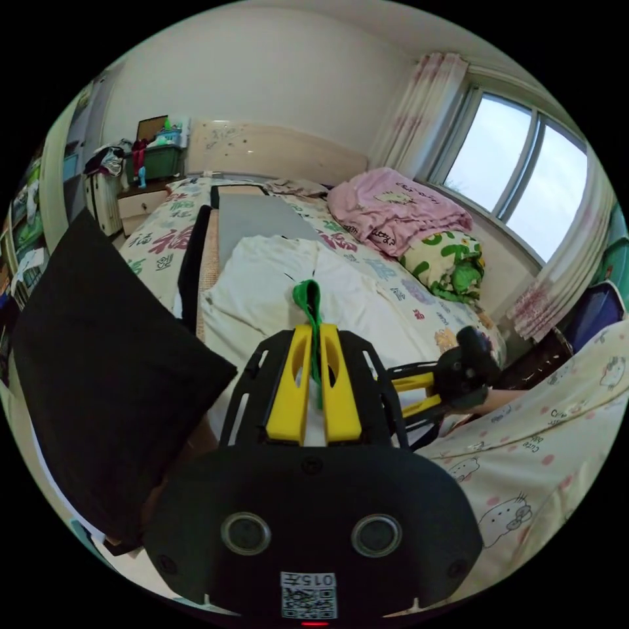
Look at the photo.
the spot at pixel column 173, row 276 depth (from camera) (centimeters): 47.2
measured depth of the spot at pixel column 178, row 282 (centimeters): 46.0
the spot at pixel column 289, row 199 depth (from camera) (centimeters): 130.4
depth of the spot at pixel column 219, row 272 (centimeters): 53.2
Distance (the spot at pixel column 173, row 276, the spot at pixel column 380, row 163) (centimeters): 239.4
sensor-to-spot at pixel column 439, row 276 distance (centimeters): 88.9
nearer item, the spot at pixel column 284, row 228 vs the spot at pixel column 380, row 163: spot at pixel column 284, row 228
